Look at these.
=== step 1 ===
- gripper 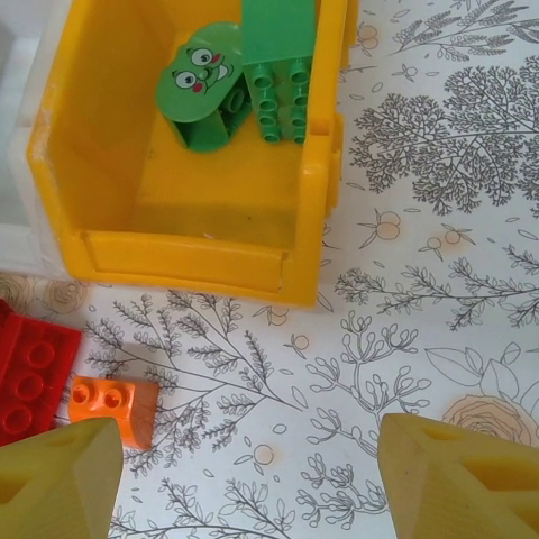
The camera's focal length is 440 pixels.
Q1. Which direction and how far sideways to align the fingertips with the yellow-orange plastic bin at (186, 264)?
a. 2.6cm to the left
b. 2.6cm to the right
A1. a

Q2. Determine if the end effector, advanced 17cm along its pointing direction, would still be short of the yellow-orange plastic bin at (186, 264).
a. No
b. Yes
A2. a

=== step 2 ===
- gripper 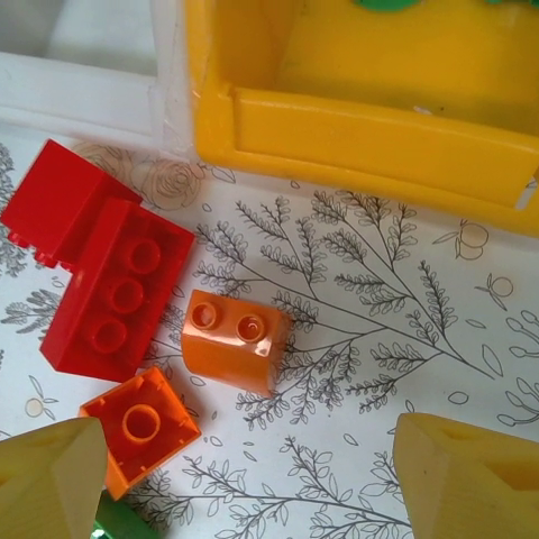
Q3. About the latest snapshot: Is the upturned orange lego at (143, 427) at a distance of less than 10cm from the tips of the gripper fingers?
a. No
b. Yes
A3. b

